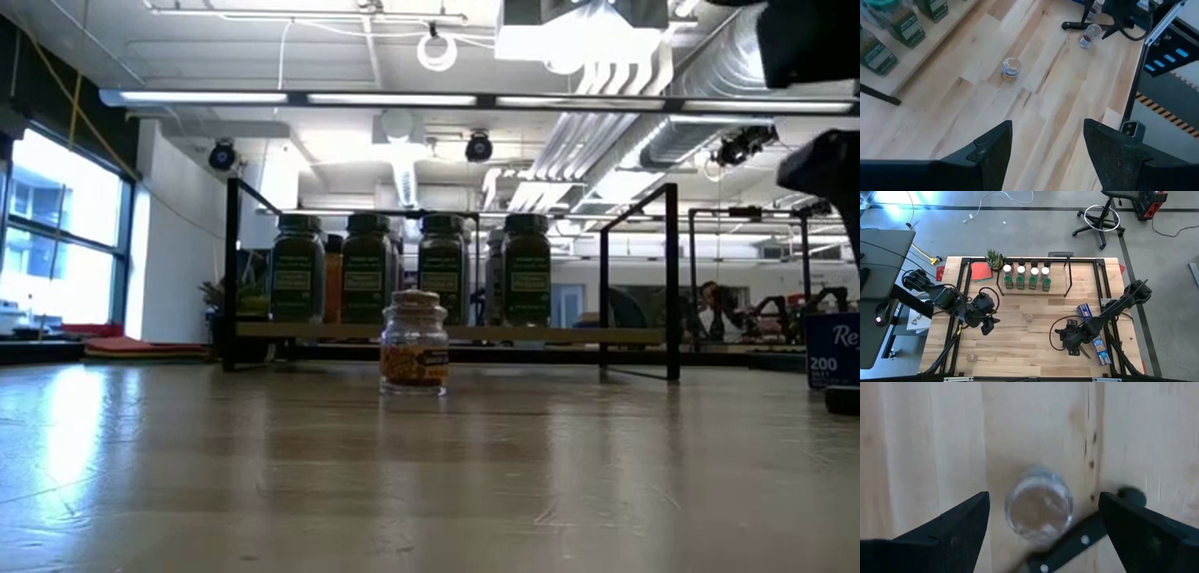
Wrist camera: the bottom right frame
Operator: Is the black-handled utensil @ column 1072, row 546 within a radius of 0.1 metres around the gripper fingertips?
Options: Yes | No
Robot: Yes
